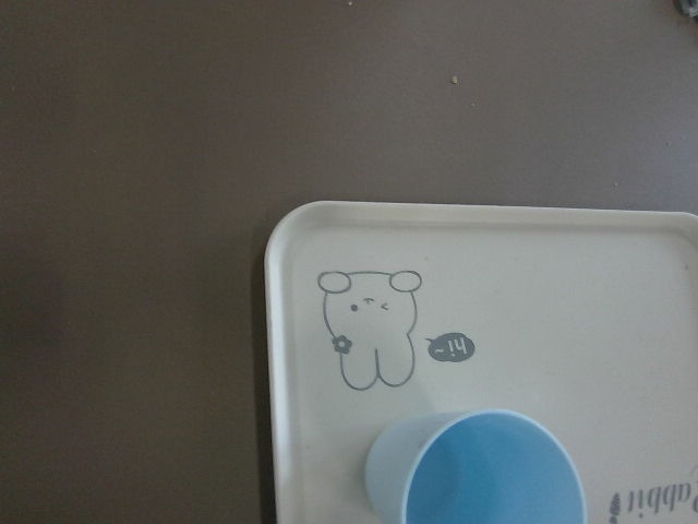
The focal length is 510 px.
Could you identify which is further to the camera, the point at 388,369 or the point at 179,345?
the point at 388,369

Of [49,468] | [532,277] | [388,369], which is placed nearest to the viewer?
[49,468]

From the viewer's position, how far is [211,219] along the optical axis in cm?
26.7

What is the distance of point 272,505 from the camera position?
247 millimetres

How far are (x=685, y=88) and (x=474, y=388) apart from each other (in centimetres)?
28.2

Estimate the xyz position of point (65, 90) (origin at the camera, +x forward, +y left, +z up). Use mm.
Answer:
(261, 146, 90)

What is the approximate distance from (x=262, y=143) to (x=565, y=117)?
20.4 centimetres

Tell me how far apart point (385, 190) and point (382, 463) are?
5.84 inches

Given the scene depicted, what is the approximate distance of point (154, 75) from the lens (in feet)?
0.90

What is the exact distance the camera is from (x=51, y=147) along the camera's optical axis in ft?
0.83

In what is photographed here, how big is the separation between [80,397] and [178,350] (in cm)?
4.8

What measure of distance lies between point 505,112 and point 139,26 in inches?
8.83

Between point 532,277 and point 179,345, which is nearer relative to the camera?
point 179,345

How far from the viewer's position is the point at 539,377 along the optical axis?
0.29 m

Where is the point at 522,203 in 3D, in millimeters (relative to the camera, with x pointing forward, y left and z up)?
(318, -109, 38)

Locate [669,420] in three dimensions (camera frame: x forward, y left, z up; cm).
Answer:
(31.1, -19.7, -9.6)

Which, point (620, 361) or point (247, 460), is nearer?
point (247, 460)

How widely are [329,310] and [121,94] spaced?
15.9 cm

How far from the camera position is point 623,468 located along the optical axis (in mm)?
297

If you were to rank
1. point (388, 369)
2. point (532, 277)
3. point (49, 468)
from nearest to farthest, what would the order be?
1. point (49, 468)
2. point (388, 369)
3. point (532, 277)

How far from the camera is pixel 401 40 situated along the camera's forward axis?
31.9cm

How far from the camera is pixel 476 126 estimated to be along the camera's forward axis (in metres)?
0.32

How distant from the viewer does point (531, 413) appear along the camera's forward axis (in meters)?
0.29
